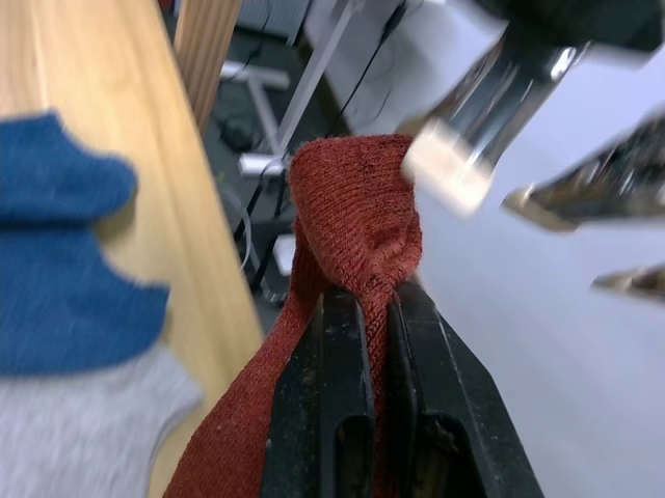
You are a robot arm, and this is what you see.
Under 4 cm from the camera, the clip near x=456, y=144? Write 1 for yes and 0 for no.
0

Which of these two is further from the camera: the spot at x=309, y=393, the spot at x=446, y=150?
The more distant is the spot at x=446, y=150.

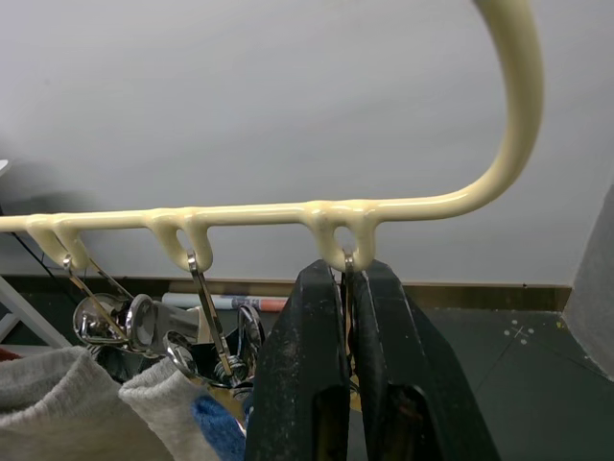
Under 12 cm from the camera, the spot at x=359, y=327? Write 1 for yes and 0 for no.
1

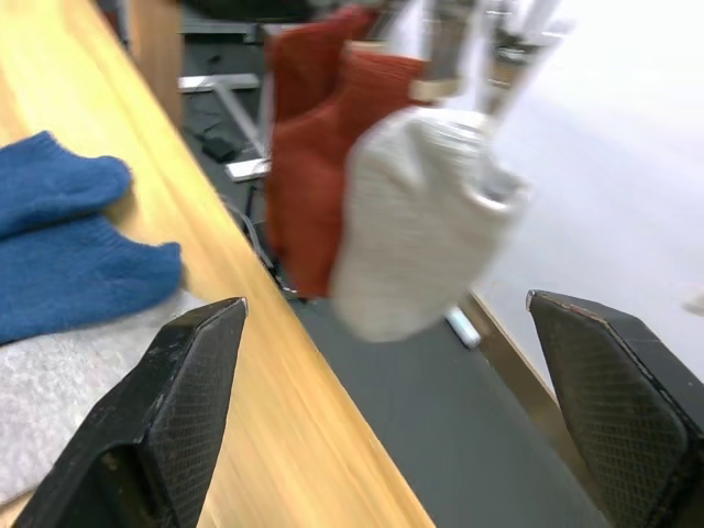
Under 90 cm from the camera, the spot at x=28, y=94? Write 1 for yes and 0 for no.
1

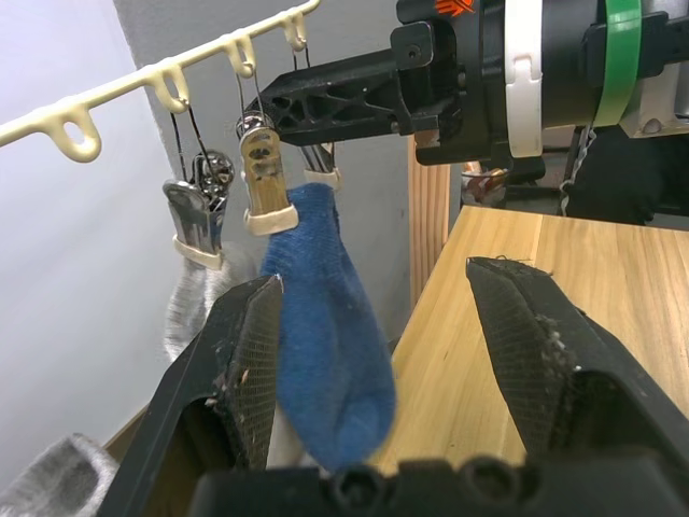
Under 55 cm from the camera, the spot at x=381, y=400? Write 1 for yes and 0 for no.
1

